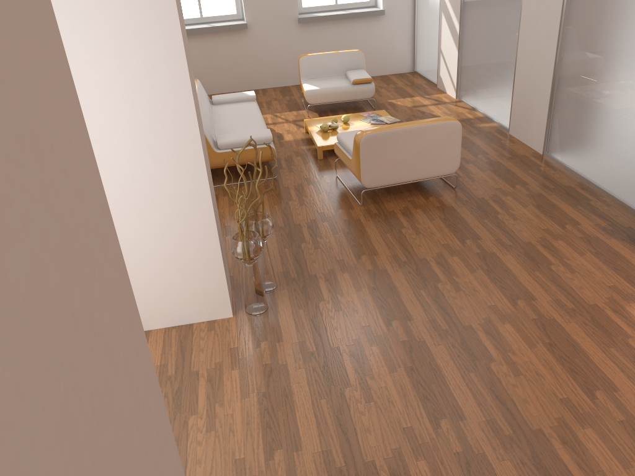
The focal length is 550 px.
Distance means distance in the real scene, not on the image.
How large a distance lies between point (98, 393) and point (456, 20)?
735 centimetres

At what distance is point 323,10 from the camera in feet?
28.4

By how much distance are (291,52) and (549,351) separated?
22.2 ft

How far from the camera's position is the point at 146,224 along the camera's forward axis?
3.10 m

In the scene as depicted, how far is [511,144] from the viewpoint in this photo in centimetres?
580

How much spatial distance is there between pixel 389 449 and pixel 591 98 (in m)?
3.61

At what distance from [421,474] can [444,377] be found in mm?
623

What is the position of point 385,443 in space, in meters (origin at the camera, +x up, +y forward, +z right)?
(-0.95, 2.55, 0.32)

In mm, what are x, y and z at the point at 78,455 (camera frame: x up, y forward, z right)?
(-221, 559, -243)

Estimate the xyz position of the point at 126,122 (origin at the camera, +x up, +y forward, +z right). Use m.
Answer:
(0.59, 2.82, -0.98)

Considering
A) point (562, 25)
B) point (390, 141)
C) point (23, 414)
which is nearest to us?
point (23, 414)

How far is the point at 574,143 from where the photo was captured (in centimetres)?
497

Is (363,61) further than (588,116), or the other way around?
(363,61)

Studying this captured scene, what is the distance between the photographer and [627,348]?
299cm

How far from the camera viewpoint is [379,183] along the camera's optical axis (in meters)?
4.66

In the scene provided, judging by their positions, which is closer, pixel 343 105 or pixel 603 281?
pixel 603 281

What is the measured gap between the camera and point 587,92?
468 cm

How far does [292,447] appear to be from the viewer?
2567mm

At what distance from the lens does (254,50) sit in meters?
8.45

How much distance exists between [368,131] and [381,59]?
4.84 meters

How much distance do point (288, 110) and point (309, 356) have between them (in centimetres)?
508

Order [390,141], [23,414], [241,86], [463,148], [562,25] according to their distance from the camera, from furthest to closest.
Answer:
1. [241,86]
2. [463,148]
3. [562,25]
4. [390,141]
5. [23,414]

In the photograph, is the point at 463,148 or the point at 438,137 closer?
the point at 438,137
